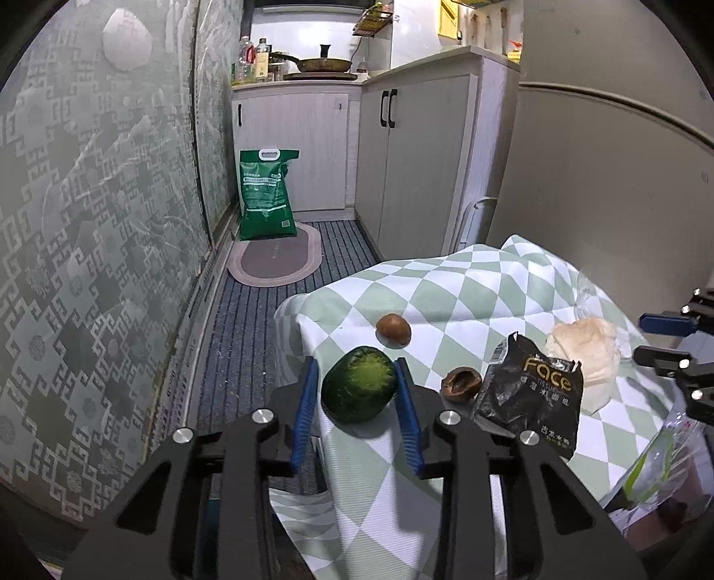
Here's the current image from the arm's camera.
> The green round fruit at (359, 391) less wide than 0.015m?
No
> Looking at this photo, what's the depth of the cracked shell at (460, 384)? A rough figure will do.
0.13m
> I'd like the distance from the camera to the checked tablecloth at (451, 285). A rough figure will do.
0.19m
